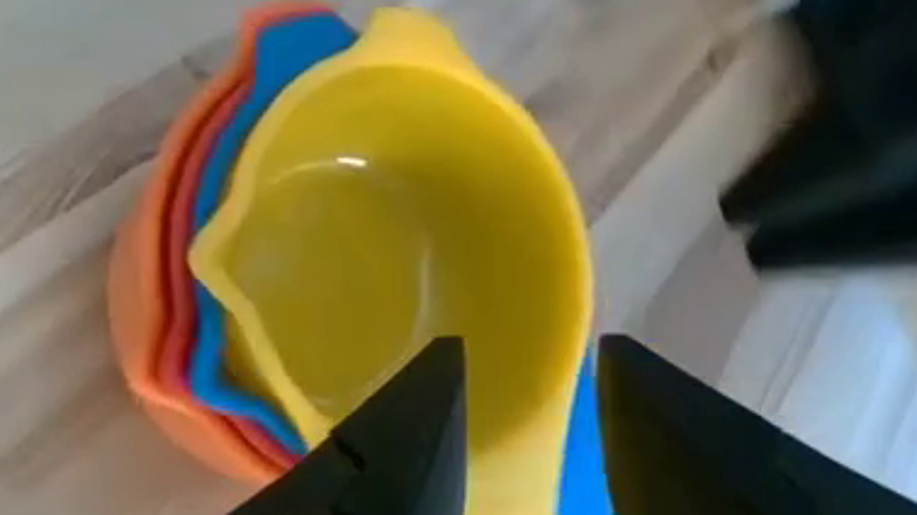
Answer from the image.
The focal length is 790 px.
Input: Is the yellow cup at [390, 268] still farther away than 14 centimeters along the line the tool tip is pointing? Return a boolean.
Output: false
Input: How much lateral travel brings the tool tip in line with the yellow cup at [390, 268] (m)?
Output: Estimate: 0.026 meters left.
